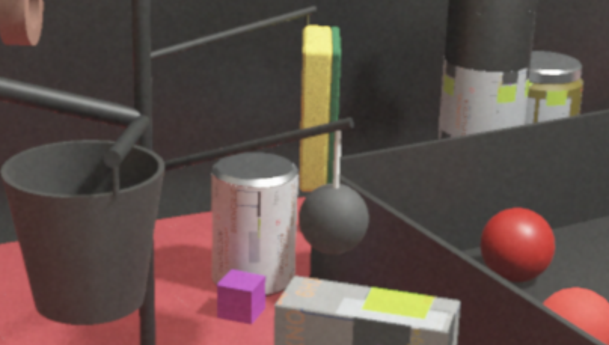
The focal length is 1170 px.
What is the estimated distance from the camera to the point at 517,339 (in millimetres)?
790

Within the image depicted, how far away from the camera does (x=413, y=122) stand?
4.478 ft

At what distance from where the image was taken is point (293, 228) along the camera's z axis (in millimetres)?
1022

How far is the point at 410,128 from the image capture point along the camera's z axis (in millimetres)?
1366

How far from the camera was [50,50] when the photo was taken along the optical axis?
115.2 centimetres

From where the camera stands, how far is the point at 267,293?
1.022 m
